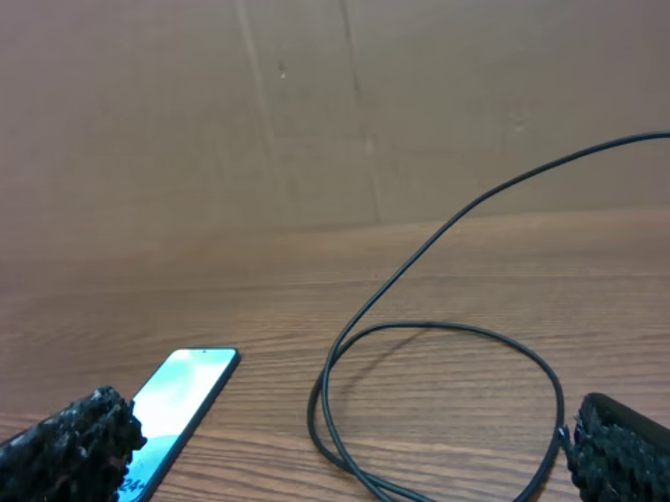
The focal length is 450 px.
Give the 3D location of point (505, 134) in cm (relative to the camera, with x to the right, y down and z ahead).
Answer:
(21.3, -14.5, 55.1)

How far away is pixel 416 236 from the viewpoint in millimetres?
590

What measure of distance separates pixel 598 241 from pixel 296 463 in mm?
391

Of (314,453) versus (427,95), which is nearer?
(314,453)

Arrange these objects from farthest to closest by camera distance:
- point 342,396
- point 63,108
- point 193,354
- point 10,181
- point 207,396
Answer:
point 10,181, point 63,108, point 193,354, point 207,396, point 342,396

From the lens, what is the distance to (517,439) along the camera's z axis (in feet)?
0.942

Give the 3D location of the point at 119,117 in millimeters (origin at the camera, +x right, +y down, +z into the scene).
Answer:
(-331, -206, 712)

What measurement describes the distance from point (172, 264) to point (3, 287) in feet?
0.968

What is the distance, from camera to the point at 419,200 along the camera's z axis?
622 mm

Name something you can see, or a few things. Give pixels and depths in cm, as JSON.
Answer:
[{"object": "plain brown wall", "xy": [293, 113], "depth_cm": 62.4}]

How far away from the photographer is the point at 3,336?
586mm

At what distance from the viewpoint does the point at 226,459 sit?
328 mm

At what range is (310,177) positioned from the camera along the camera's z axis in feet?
2.159

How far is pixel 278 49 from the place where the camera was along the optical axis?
593mm

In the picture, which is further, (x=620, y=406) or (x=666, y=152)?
(x=666, y=152)

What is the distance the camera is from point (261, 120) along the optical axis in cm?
64.2

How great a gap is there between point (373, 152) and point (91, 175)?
1.608ft

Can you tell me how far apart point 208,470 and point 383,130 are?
443 mm
